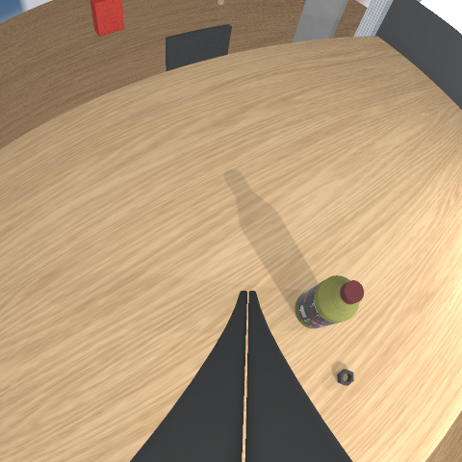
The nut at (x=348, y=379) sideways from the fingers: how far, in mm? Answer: Right: 172mm.
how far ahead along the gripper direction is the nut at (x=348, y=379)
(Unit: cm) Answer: About 23.5cm.
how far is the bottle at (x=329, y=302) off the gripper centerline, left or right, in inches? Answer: Right: 4.3in.
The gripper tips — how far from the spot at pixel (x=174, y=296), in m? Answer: About 0.329m.
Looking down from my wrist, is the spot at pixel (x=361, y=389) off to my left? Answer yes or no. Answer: No.
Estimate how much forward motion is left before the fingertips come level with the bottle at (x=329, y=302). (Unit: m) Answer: About 0.208m.
